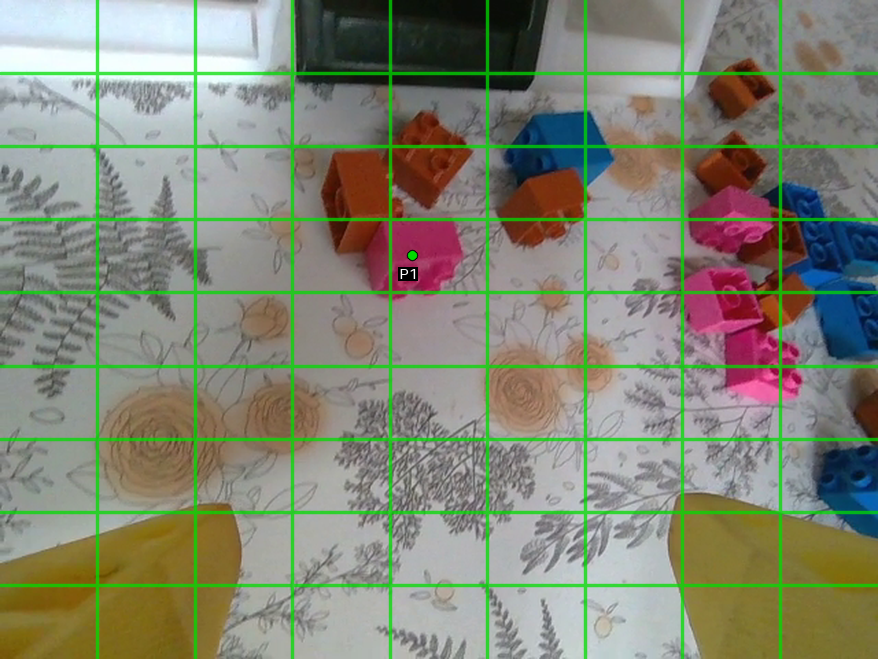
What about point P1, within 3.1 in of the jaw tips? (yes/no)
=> No.
